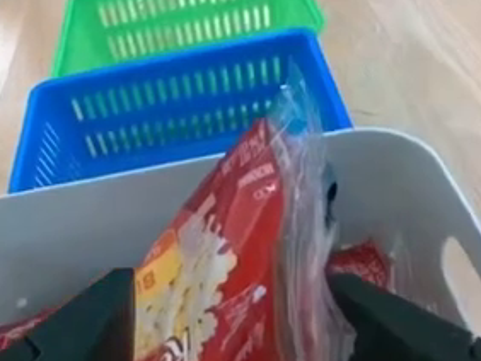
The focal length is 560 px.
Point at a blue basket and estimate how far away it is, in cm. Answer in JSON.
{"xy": [157, 109], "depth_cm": 31.5}
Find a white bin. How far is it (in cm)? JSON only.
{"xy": [2, 254], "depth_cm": 22.6}
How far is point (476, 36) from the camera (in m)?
0.35
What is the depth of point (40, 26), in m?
0.49
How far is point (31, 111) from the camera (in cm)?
28.9
